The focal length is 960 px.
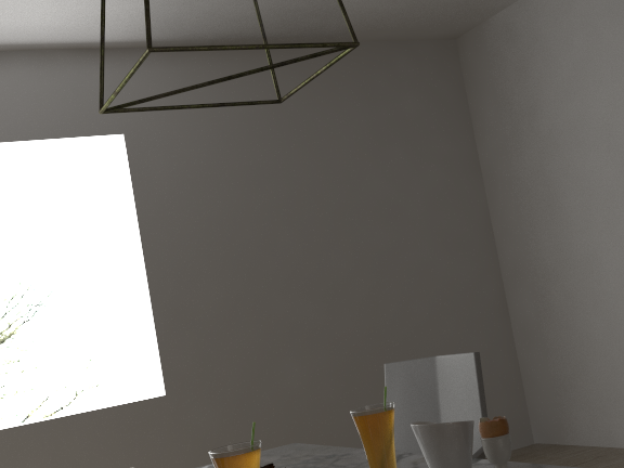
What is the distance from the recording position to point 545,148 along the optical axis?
4.95 meters

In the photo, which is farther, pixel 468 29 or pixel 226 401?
pixel 468 29

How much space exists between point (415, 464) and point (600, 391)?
10.4 ft

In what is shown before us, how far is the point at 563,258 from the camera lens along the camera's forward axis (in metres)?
4.92

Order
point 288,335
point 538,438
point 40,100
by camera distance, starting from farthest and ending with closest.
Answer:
point 538,438 > point 288,335 > point 40,100

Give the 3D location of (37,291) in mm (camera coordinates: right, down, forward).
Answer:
(-1331, 281, 4840)

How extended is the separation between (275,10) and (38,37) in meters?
3.36

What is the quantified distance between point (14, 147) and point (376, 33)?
6.38 feet

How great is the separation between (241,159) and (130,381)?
4.09 ft

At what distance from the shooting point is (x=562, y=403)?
5078 mm

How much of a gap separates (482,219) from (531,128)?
0.66m

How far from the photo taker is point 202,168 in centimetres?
483

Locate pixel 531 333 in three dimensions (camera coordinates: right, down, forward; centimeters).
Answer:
(122, 55, 525)

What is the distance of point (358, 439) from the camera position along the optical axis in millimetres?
4939

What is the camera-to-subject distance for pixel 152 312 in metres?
4.63

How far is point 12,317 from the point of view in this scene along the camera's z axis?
478 centimetres

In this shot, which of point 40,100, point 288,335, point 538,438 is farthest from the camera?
point 538,438

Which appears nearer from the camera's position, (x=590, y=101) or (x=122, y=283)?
(x=590, y=101)

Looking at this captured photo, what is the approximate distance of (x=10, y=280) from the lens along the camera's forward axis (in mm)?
4802

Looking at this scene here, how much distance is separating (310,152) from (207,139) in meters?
0.56

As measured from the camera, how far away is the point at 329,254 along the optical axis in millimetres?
5037

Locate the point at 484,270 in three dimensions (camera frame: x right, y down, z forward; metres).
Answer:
(0.98, 0.21, 5.40)
